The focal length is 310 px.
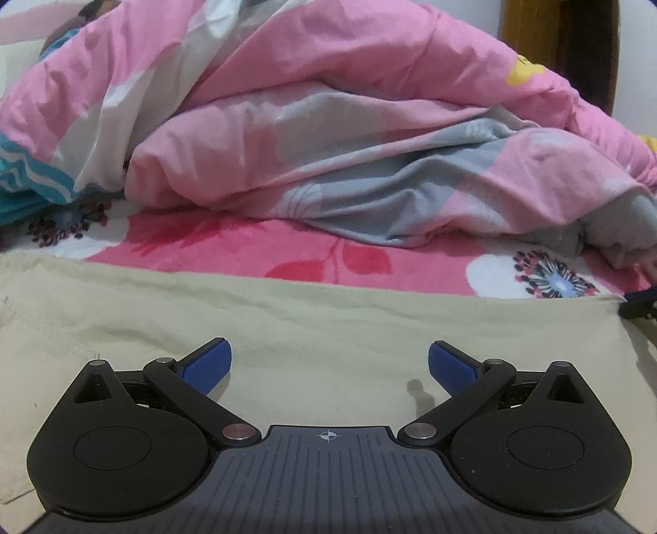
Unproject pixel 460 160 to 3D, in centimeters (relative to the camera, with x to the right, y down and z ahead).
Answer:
(13.0, -10.9, 27.2)

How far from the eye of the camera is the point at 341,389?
0.149 m

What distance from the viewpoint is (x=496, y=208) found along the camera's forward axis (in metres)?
0.277

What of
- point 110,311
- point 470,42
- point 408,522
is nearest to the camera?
point 408,522

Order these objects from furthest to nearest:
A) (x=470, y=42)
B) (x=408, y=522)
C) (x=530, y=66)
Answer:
(x=530, y=66), (x=470, y=42), (x=408, y=522)

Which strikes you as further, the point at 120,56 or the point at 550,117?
the point at 550,117

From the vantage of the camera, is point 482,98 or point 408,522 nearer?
point 408,522

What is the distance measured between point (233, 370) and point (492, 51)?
1.327ft

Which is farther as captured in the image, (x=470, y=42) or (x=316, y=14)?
(x=470, y=42)

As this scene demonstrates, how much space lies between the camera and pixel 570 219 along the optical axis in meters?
0.273

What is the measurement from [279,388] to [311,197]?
0.186m

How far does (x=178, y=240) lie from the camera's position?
0.260 meters

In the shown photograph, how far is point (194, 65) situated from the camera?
19.6 centimetres

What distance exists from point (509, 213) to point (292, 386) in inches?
10.72

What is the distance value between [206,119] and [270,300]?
0.537 feet

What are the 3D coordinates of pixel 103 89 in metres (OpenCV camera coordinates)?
(-0.202, -0.162, 0.182)

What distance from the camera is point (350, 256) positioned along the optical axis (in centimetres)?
27.1

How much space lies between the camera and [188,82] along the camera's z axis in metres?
0.205

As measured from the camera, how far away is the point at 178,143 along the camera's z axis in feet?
0.712

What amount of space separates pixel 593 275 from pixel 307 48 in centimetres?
42.7

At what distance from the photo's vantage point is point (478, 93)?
0.273m

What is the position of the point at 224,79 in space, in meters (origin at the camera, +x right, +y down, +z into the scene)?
(-0.089, -0.162, 0.214)

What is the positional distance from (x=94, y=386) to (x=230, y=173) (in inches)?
8.83
